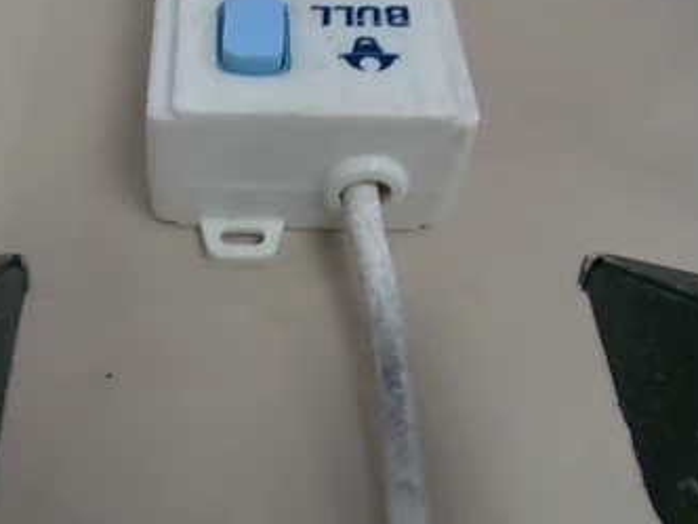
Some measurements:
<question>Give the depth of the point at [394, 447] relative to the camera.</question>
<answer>122 mm.</answer>
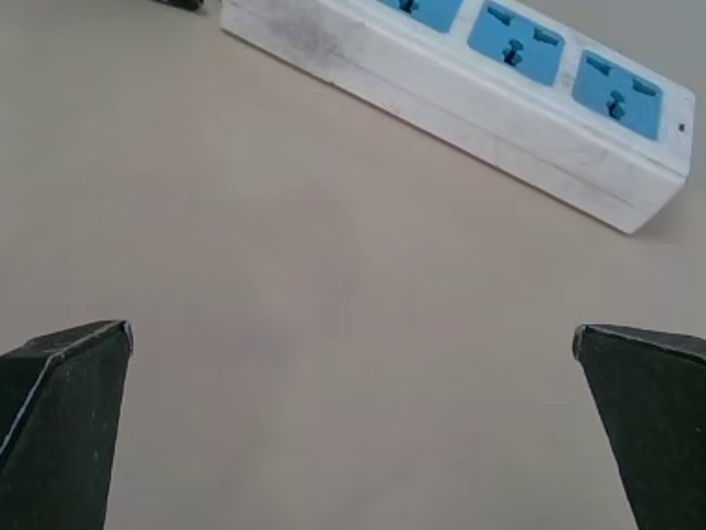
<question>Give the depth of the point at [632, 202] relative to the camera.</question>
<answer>269 mm.</answer>
